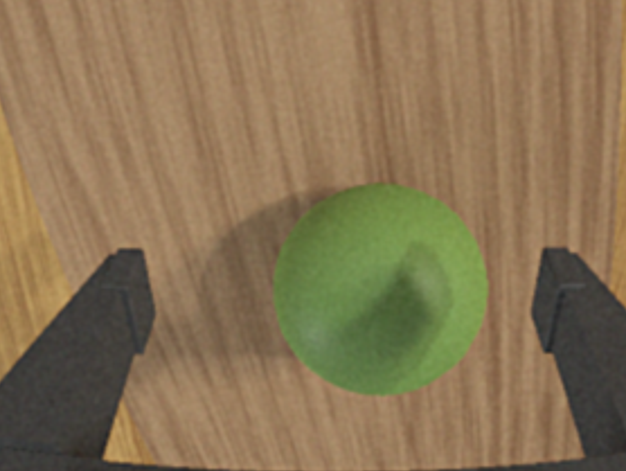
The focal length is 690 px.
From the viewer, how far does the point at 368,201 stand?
197mm

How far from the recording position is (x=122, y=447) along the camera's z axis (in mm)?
324

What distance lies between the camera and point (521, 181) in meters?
0.230

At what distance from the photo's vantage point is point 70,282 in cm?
26.6

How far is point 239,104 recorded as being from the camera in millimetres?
220

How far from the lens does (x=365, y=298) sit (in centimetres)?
18.4

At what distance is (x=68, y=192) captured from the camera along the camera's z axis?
0.242 m
